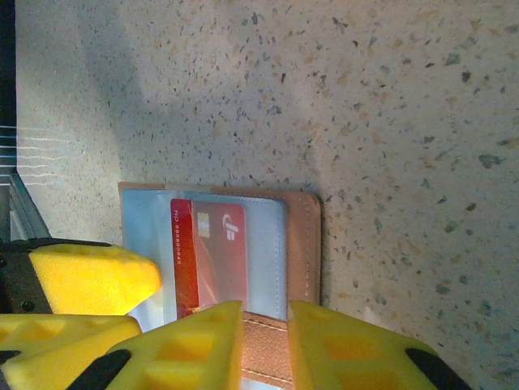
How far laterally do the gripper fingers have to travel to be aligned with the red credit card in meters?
0.024 metres left or so.
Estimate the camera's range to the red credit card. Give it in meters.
Estimated at 0.139 metres.
